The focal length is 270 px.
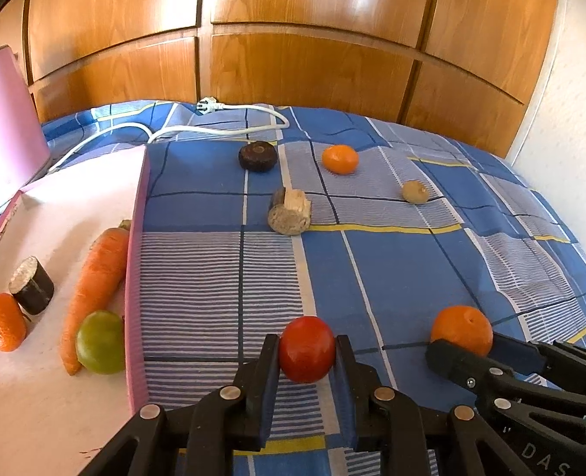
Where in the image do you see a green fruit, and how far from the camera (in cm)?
(101, 347), 9.3 cm

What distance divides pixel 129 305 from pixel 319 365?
9.5 cm

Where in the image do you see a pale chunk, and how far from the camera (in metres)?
(290, 212), 0.186 metres

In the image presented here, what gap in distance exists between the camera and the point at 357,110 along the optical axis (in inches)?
18.01

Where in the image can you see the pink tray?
(136, 247)

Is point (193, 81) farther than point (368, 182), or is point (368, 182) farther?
point (193, 81)

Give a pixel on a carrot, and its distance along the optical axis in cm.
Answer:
[94,286], 11.8 cm

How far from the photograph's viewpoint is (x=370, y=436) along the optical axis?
0.056 metres

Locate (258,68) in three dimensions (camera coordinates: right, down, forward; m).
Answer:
(-0.061, -0.290, 0.383)

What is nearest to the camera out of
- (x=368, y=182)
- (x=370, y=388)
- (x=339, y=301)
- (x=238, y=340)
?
(x=370, y=388)

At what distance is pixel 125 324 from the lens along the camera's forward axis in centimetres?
10.0

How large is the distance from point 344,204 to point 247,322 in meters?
0.144

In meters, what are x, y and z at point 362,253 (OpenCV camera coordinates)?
(0.052, 0.011, 0.194)

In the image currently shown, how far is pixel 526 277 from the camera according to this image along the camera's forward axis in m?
0.192

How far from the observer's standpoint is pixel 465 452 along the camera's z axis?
40 mm

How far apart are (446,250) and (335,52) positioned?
378 millimetres

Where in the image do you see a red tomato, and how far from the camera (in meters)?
(306, 347), 0.101 meters

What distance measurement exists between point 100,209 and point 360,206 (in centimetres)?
24.4

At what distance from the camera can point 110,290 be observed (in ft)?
0.419

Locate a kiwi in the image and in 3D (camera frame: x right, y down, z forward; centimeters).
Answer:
[415, 192], at (12.3, -4.9, 24.7)

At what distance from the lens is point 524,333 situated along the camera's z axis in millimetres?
139

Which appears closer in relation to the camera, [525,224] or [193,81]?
[525,224]

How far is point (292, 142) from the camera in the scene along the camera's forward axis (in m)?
0.310
